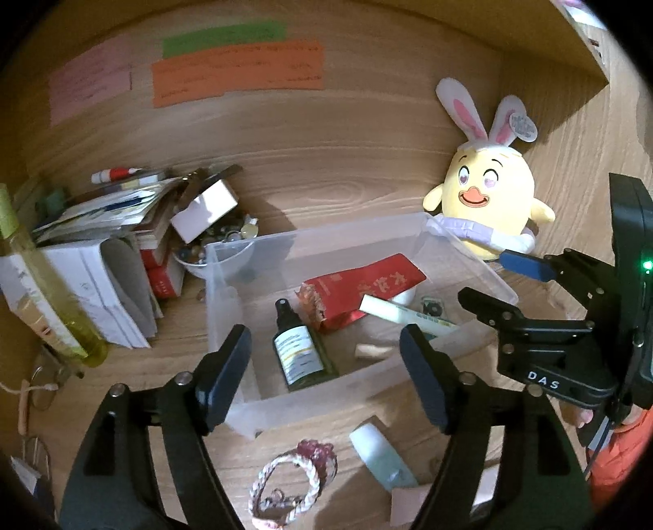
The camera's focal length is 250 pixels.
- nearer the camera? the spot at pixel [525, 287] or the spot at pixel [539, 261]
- The spot at pixel [539, 261], by the look of it.
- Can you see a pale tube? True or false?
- True
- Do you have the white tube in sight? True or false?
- True
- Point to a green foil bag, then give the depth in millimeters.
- The camera can't see the green foil bag from here.
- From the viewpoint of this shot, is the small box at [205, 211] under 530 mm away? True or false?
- True
